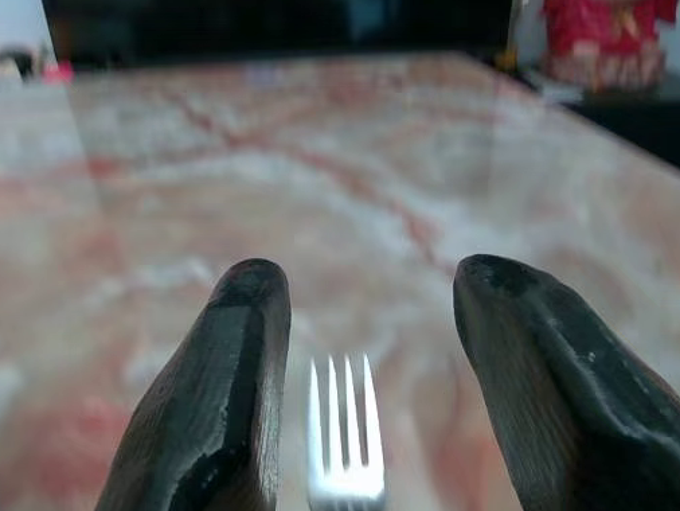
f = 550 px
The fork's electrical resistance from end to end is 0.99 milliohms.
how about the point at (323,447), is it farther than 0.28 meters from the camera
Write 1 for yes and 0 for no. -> 0
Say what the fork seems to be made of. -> Shiny metal
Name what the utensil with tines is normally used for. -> Eating food
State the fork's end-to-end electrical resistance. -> 0.99 milliohms
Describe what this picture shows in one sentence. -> Two dark gripper fingers reach over a pink and white marbled surface, with the tines of a silver fork between them and a blurry red object in the background.
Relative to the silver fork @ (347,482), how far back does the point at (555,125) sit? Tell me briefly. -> The point at (555,125) sits 0.305 meters further back.
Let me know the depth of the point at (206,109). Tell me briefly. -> Somewhere near 0.532 meters.
